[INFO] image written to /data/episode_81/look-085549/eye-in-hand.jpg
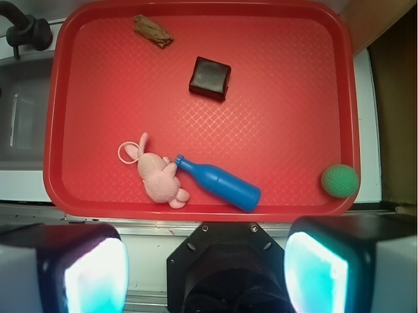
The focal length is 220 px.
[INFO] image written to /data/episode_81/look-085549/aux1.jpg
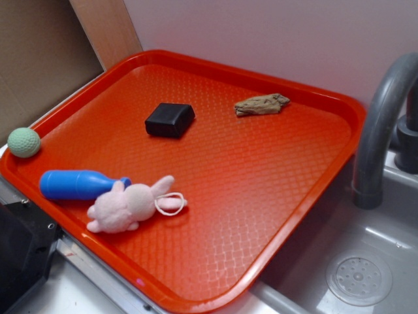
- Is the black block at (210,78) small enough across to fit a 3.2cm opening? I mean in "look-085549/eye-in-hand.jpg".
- No.
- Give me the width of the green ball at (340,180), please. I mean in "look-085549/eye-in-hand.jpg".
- 4cm.
